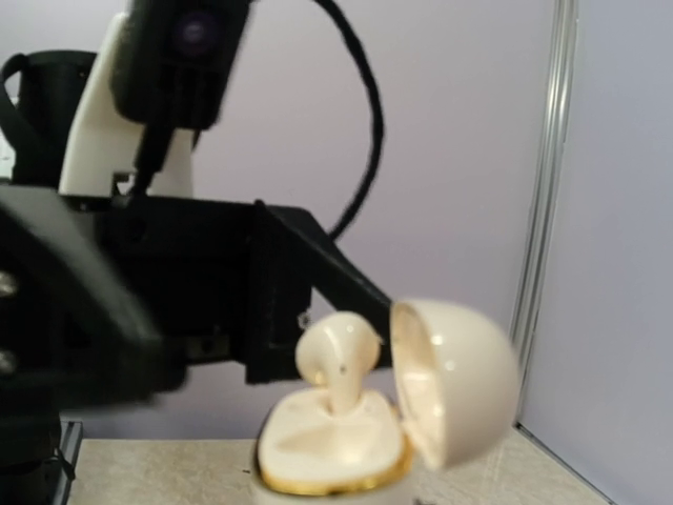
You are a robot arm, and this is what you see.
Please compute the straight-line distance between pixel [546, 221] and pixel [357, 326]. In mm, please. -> about 874mm
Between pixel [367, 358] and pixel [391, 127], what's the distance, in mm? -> about 732mm
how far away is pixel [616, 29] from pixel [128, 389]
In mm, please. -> about 909mm
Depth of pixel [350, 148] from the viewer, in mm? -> about 789mm
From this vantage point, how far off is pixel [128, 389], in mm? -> about 93mm
